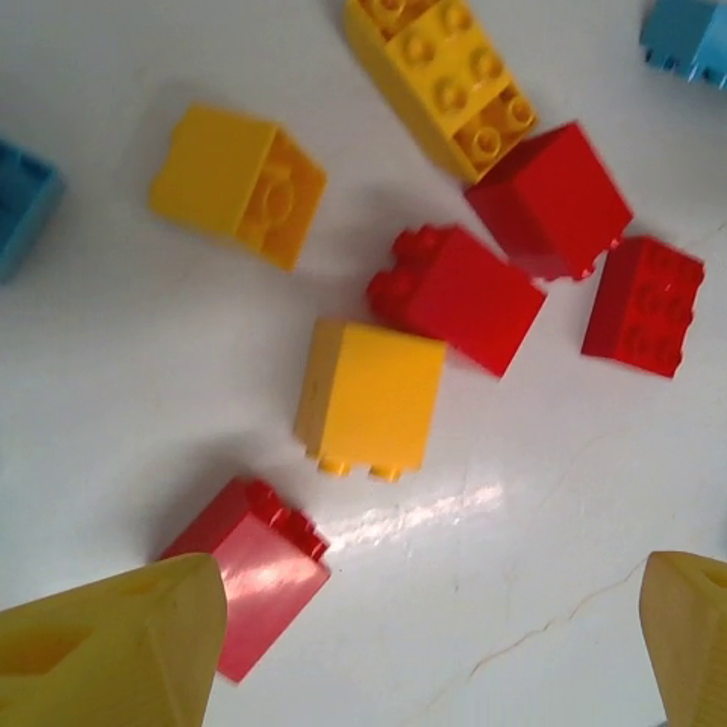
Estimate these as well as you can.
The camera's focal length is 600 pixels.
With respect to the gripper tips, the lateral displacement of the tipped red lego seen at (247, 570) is 4.8 cm left.
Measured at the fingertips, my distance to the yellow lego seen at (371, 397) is 7.9 cm.
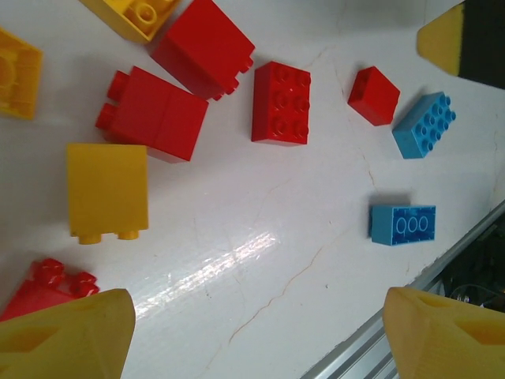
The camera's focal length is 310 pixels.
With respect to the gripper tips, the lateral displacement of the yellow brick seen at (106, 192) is 6.4 cm left.
